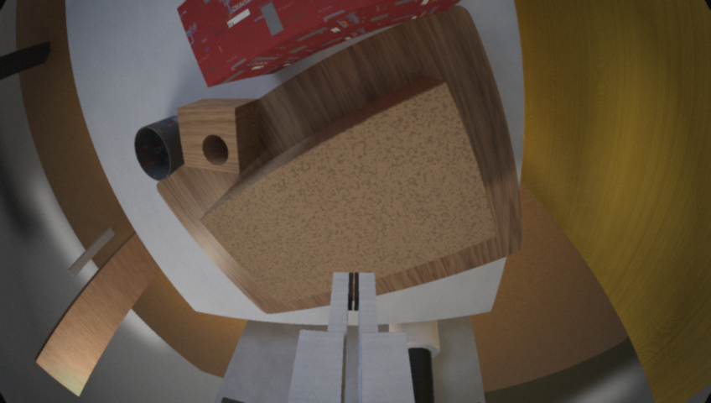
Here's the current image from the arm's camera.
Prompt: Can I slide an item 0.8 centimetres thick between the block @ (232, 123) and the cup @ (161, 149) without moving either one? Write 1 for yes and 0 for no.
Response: 1

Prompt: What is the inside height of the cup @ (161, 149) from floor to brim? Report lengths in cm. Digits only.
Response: 3.8

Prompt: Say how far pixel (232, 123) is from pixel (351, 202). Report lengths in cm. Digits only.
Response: 11.0

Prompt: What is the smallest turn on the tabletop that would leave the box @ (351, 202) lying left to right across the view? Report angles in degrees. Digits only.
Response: 30

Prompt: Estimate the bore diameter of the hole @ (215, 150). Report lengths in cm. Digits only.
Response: 2.8

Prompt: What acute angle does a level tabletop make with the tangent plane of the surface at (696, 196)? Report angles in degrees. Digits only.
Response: 90

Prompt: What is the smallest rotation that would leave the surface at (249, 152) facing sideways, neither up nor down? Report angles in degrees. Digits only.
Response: 0

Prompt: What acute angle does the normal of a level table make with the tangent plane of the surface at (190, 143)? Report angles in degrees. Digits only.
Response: 90

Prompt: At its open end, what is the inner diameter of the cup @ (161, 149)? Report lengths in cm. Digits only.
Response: 5.6

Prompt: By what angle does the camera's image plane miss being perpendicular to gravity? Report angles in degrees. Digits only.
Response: 32

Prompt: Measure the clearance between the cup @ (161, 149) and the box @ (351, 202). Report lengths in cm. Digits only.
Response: 5.6

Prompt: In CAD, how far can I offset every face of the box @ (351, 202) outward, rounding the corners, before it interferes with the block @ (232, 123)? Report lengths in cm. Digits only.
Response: 0.9

